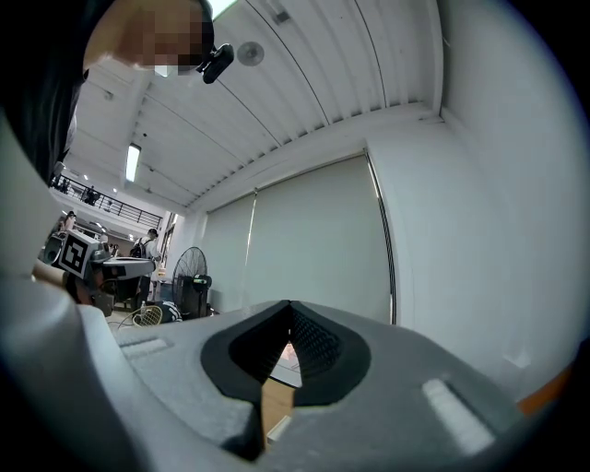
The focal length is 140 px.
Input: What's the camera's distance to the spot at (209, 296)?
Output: 209 centimeters from the camera.
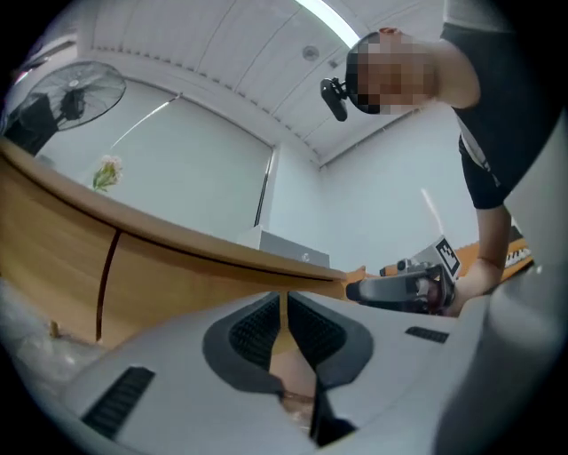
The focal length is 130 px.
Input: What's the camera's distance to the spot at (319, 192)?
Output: 216 centimeters from the camera.
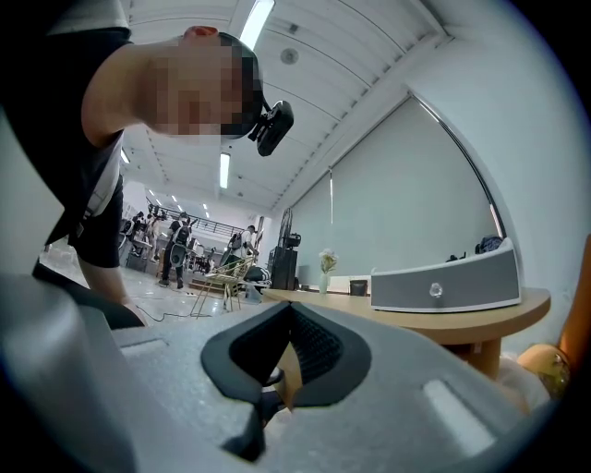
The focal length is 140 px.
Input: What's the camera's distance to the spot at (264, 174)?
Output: 302 centimeters from the camera.
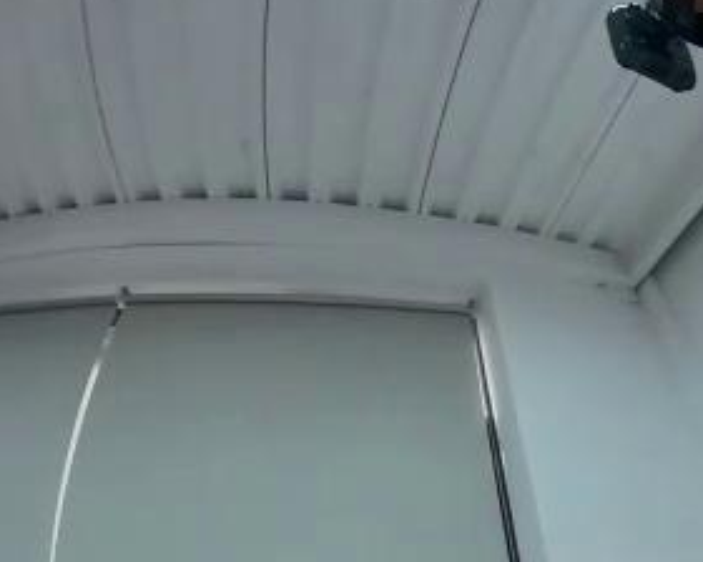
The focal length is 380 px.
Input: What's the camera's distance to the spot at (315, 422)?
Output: 143 centimeters from the camera.
